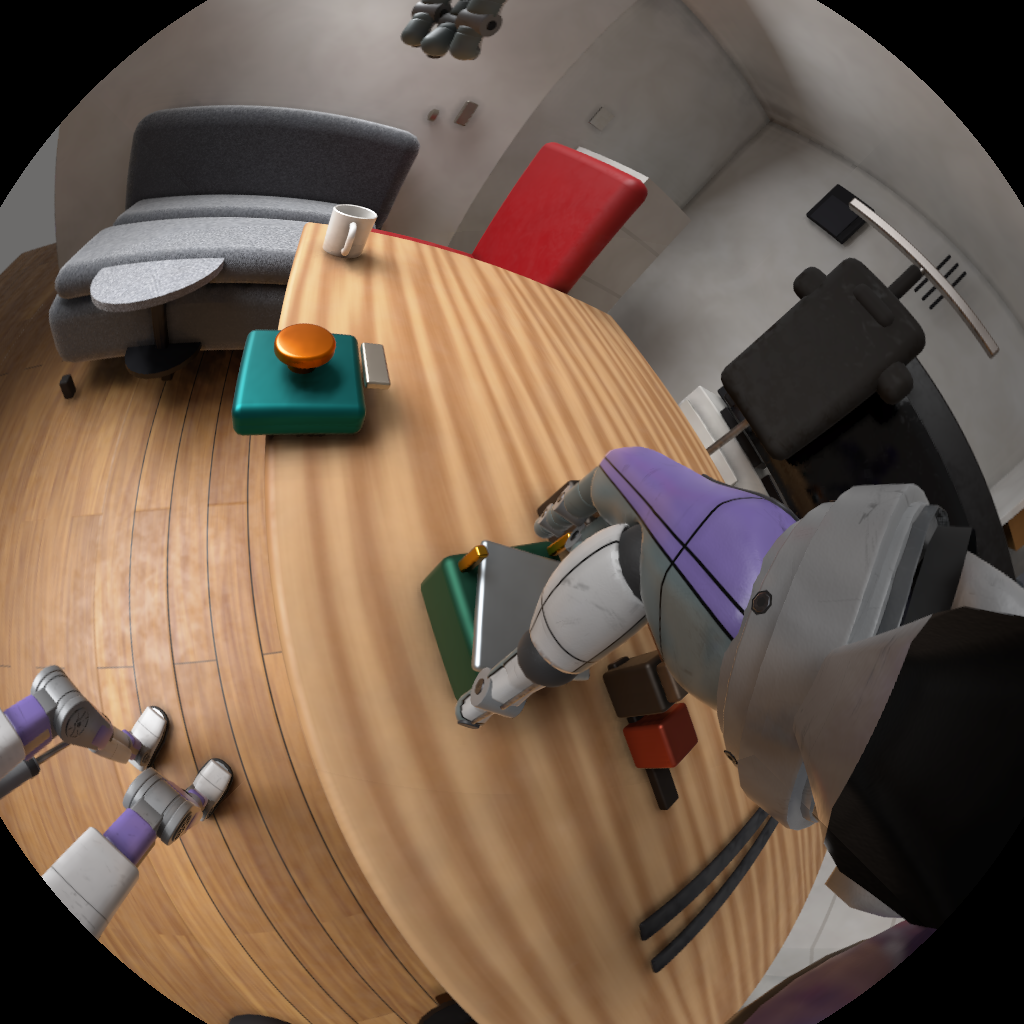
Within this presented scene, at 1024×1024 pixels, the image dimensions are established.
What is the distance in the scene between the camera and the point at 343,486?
0.273 metres

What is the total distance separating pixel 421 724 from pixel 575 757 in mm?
139

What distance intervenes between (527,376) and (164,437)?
3.863 ft

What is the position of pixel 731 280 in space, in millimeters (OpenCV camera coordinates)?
(1390, -1466, 1642)

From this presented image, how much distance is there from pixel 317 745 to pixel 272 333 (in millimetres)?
348

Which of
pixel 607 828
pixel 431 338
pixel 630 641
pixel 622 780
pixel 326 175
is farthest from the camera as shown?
pixel 326 175

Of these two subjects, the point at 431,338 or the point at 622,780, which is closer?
the point at 622,780

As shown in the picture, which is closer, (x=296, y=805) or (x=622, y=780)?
(x=622, y=780)

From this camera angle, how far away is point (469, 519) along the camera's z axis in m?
0.324

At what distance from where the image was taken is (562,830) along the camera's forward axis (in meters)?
0.211

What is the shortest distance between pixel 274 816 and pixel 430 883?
0.783 meters

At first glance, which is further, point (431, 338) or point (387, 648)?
point (431, 338)

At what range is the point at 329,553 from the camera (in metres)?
0.241

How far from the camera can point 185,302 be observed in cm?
62.4

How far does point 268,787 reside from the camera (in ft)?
1.761

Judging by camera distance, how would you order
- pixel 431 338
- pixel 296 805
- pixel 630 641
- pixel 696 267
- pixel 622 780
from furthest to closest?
pixel 696 267
pixel 296 805
pixel 431 338
pixel 630 641
pixel 622 780

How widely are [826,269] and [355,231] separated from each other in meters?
2.353

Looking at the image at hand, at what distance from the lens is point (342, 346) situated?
0.981 ft

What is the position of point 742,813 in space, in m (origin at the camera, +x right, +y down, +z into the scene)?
(0.323, 0.423, 0.301)

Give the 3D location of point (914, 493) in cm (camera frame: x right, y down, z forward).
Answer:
(6.5, -0.3, 3.2)

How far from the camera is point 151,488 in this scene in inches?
26.82

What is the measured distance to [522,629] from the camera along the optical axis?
0.217m

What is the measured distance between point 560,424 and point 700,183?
2.772 metres
